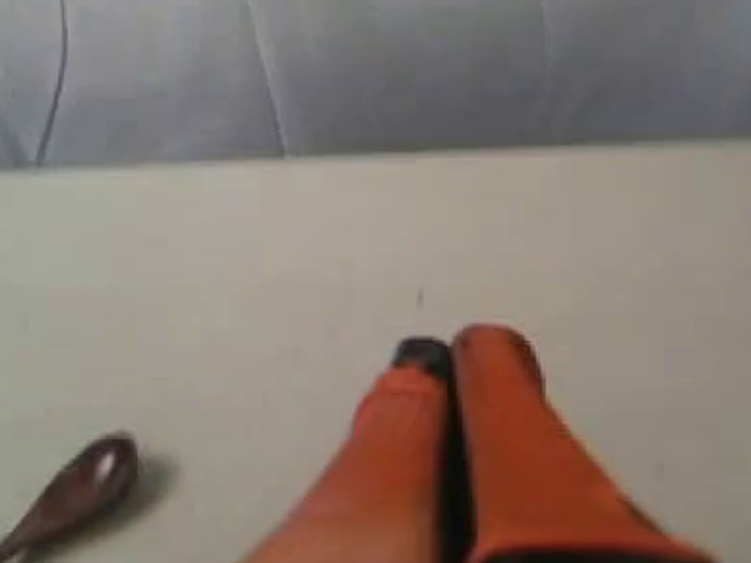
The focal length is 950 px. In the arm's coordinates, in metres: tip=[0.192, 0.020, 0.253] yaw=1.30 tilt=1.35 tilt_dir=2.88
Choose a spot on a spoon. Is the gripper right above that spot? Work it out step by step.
Spoon: at (41, 517)
Where the gripper would land: below the picture
Error right in the picture ~ -0.200 m
Error up in the picture ~ 0.201 m
Picture right, in the arm's axes = (cos(yaw), sin(yaw)) = (cos(1.30), sin(1.30)) = (0.267, 0.964)
Picture up, in the arm's axes = (-sin(yaw), cos(yaw)) = (-0.964, 0.267)
Move = error right * picture right + error up * picture up = -0.200 * (0.267, 0.964) + 0.201 * (-0.964, 0.267) = (-0.247, -0.139) m
New position = tip + move = (0.192, 0.020) + (-0.247, -0.139) = (-0.055, -0.119) m
Length of the move = sqrt((-0.247)**2 + (-0.139)**2) = 0.283 m
Lined up (within 0.02 m)? 0.283 >= 0.02, so no
